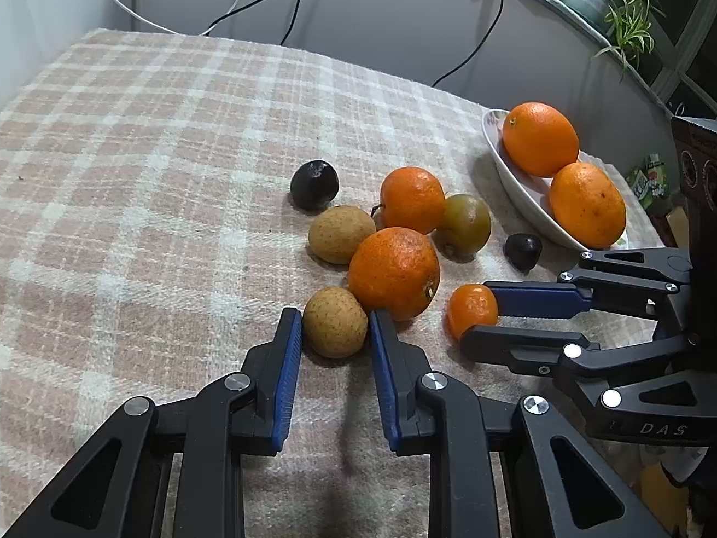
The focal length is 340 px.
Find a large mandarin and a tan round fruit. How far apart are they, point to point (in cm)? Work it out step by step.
Large mandarin: at (394, 272), depth ≈ 11.9 cm
Tan round fruit: at (334, 322), depth ≈ 11.4 cm
Offset across the image ≈ 2.7 cm
Depth offset = 11.9 - 11.4 = 0.5 cm
Total distance = sqrt(offset across the image^2 + depth offset^2) = sqrt(2.7^2 + 0.5^2) = 2.7 cm
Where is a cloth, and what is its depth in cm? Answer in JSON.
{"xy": [123, 195], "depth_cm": 13.9}
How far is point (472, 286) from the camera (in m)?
0.145
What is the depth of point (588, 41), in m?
0.409
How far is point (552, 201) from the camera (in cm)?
22.7
